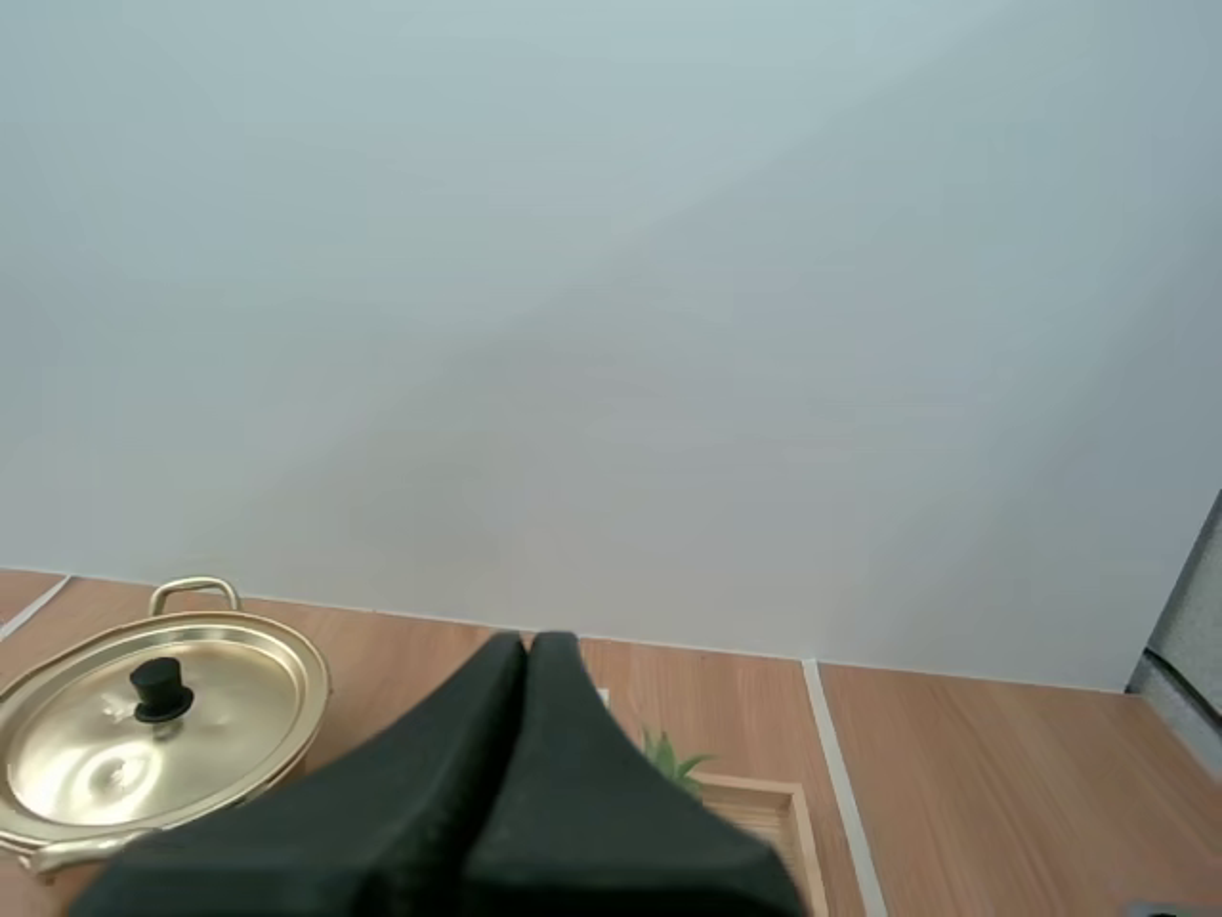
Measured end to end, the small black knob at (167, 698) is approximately 0.032 m.
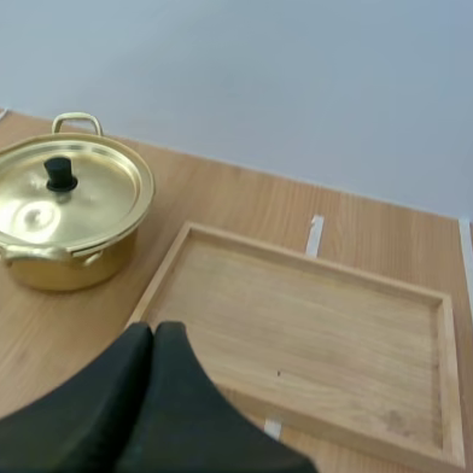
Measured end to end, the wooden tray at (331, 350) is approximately 0.258 m.
